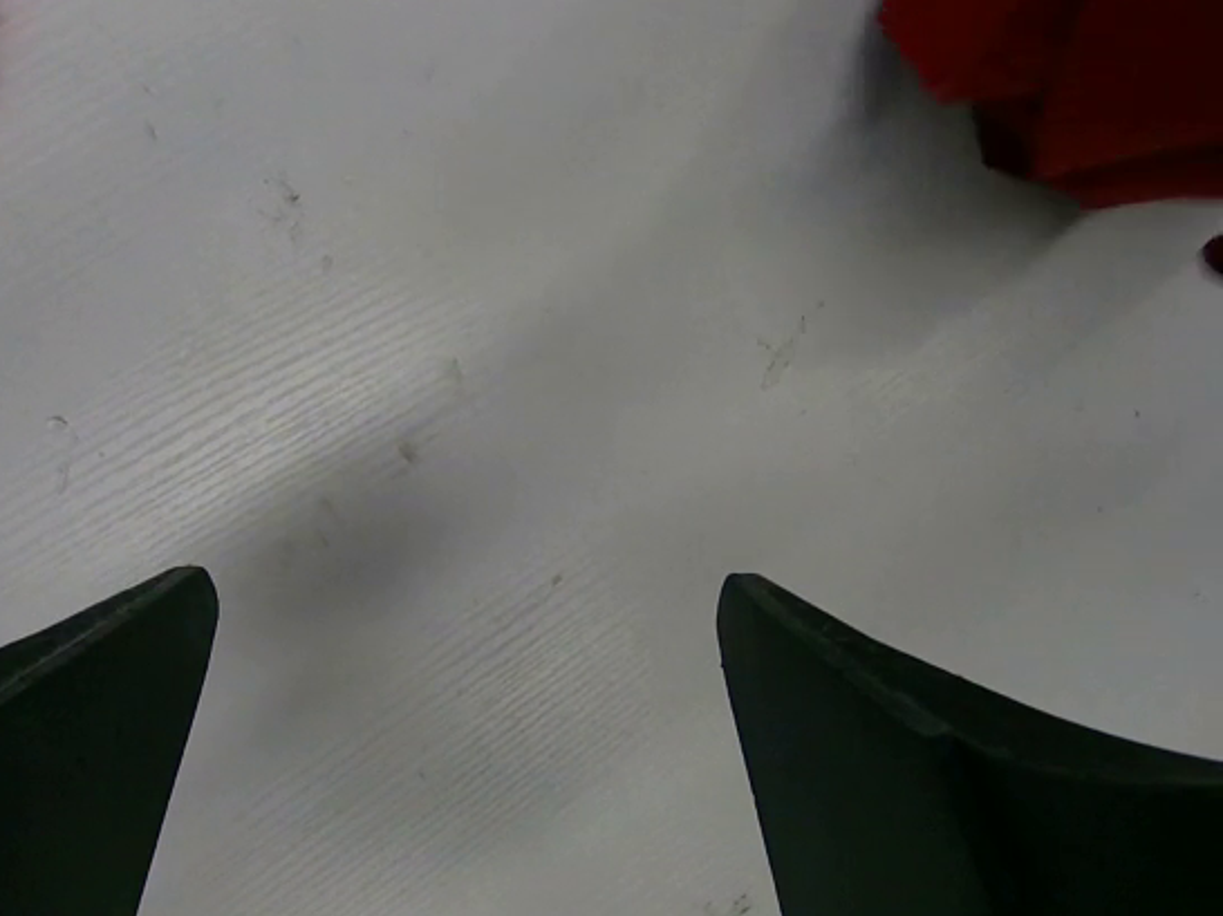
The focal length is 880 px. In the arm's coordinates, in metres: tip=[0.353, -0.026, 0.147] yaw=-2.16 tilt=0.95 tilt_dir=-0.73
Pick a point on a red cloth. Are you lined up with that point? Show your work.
Red cloth: pixel (1080, 50)
Where the gripper would land if lowered straight down: (402, 567)
Offset right in the picture ≈ 0.176 m
Offset up in the picture ≈ 0.144 m
Picture right, in the arm's axes = (cos(yaw), sin(yaw)) = (cos(-2.16), sin(-2.16)) = (-0.556, -0.831)
Picture up, in the arm's axes = (-sin(yaw), cos(yaw)) = (0.831, -0.556)
Move = offset right · picture right + offset up · picture up = 0.176 · (-0.556, -0.831) + 0.144 · (0.831, -0.556) = (0.022, -0.226) m
New position = tip + move = (0.353, -0.026) + (0.022, -0.226) = (0.375, -0.252) m
Length of the move = √(0.022² + (-0.226)²) = 0.227 m
Lined up (within 0.02 m)? 0.227 ≥ 0.02, so no
